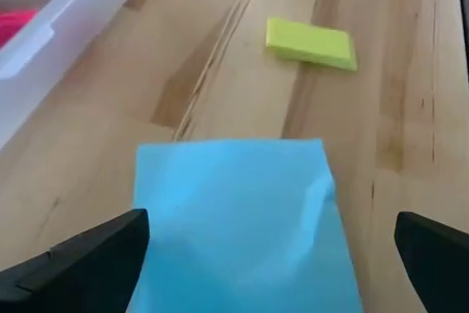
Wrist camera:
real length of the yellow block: 0.05 m.
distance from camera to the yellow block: 0.17 m.
